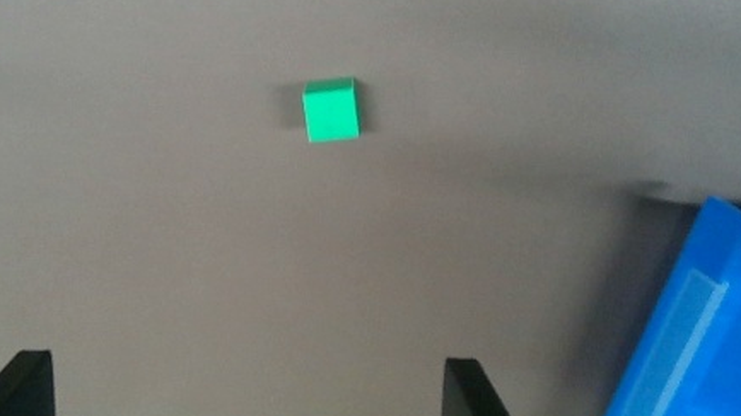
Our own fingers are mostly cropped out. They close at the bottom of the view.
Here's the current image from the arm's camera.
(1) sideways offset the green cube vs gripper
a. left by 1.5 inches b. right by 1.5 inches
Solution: b.
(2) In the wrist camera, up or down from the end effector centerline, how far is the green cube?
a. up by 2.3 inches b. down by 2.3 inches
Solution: a.
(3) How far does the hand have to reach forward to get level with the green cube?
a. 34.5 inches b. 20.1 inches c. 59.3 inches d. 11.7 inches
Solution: d.
